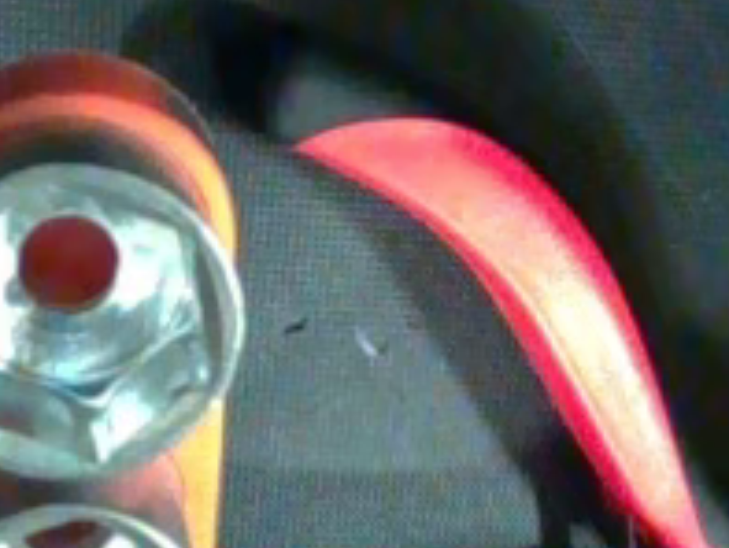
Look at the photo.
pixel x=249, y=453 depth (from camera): 13 cm
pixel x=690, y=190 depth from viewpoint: 14 cm
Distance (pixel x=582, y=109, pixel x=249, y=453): 5 cm
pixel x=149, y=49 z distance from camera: 12 cm
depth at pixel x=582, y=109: 13 cm
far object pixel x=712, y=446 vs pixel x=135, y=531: pixel x=712, y=446
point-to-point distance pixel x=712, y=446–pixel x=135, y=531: 10 cm
